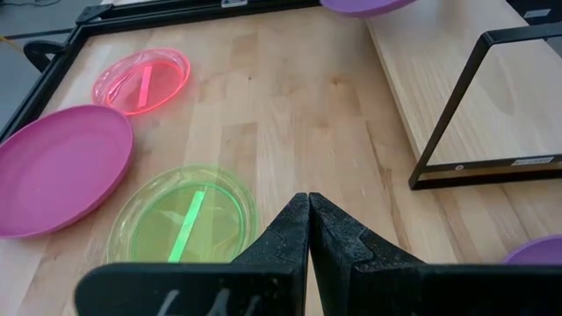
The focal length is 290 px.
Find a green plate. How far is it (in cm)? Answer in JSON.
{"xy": [186, 222], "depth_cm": 30.9}
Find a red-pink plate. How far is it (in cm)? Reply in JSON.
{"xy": [65, 157], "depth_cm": 37.8}
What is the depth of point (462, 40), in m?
0.366
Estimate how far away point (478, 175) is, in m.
0.300
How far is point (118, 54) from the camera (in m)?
0.518
